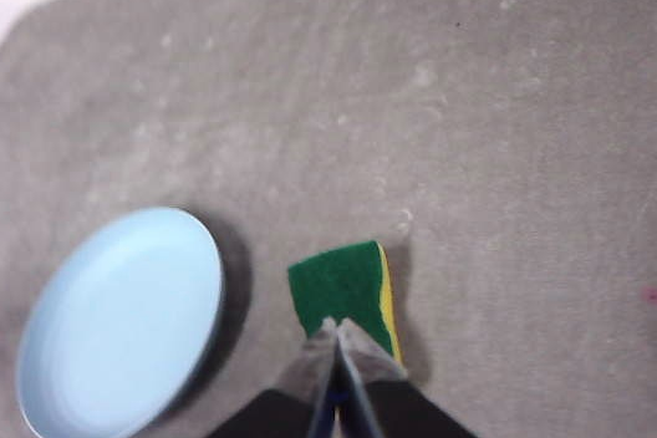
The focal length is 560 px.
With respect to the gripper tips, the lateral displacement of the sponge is 0.2 in to the right.
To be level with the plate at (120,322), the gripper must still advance 11.7 in.
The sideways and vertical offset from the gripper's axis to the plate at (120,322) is 7.2 in to the left and 6.7 in down.
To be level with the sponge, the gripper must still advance 8.2 in.
